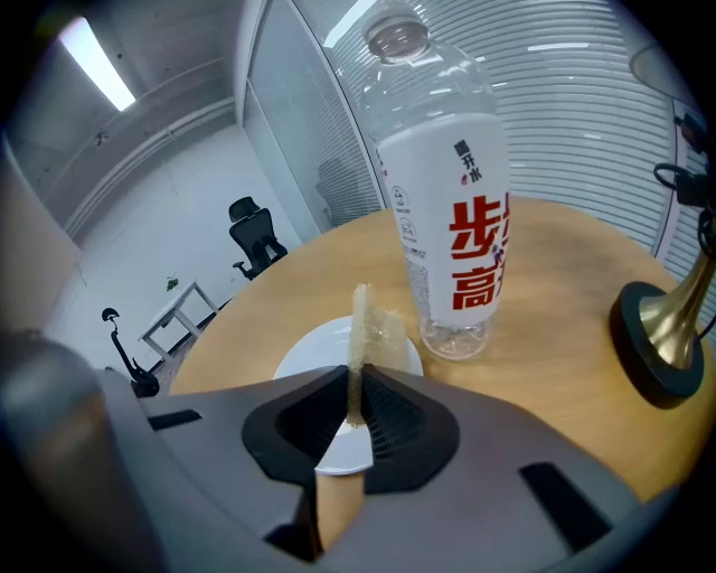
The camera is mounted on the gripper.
So which is further, pixel [294, 227] or pixel [341, 440]?
A. pixel [294, 227] B. pixel [341, 440]
A
So which is further, pixel [258, 293] or pixel [478, 315]?
A. pixel [478, 315] B. pixel [258, 293]
B
So which is further, pixel [357, 377] or pixel [319, 337]?
A. pixel [319, 337] B. pixel [357, 377]
A
Tell me the distance from the viewpoint to pixel [386, 316].
A. 8.0 inches B. 5.1 inches
B
